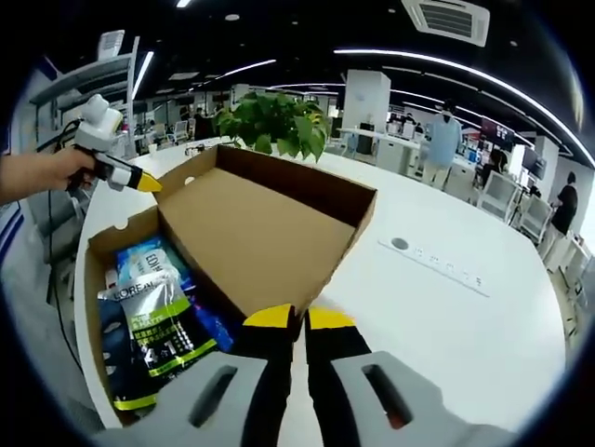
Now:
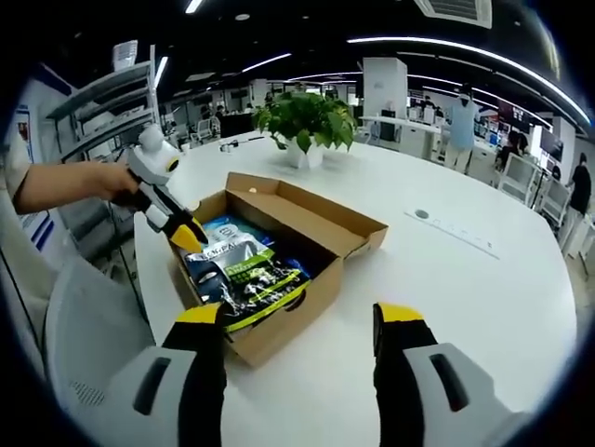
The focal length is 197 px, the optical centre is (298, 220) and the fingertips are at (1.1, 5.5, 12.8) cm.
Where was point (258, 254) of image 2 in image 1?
[171, 304]
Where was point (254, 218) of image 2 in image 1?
[179, 247]
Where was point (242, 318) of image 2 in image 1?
[138, 396]
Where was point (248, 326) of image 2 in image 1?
[147, 406]
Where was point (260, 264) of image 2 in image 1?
[170, 319]
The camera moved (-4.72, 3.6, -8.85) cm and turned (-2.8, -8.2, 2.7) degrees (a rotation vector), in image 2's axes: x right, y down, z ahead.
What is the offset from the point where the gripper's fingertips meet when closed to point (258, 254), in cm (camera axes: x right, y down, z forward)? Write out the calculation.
Match in image 1: (171, 304)
Lens distortion: too large to triangulate
Estimated depth ≈ 27.1 cm
Right of the camera ≈ -5.6 cm
Down from the camera ≈ 4.8 cm
From the fingertips = (right, down, depth) − fingertips = (-5.6, 4.8, 27.1) − (1.1, 5.5, 12.8) = (-6.7, -0.7, 14.3) cm
If I closed now, would that point be between the fingertips? no
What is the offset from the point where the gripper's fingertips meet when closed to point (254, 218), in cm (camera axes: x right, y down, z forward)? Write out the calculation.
Match in image 1: (179, 247)
Lens distortion: too large to triangulate
Estimated depth ≈ 33.9 cm
Right of the camera = (x − centre x) × depth / focal length = (254 − 298) × 33.9 / 197 = -7.6 cm
Down from the camera = (y − centre y) × depth / focal length = (218 − 220) × 33.9 / 197 = -0.3 cm
From the fingertips = (right, down, depth) − fingertips = (-7.6, -0.3, 33.9) − (1.1, 5.5, 12.8) = (-8.7, -5.8, 21.1) cm
If I closed now, would that point be between the fingertips? no
